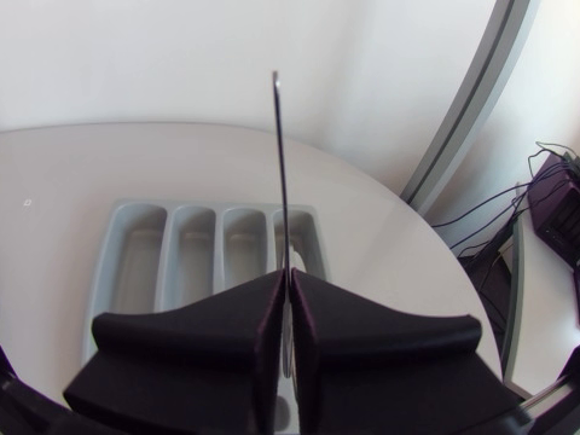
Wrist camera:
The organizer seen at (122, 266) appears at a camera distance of 32.3 cm.
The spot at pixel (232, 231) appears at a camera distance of 38.1 cm.
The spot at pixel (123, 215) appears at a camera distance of 32.9 cm.
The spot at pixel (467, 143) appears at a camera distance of 39.2 cm.
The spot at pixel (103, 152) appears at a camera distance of 45.9 cm.
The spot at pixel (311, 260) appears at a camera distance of 35.5 cm.
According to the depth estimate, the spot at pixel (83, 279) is 29.5 cm from the camera.
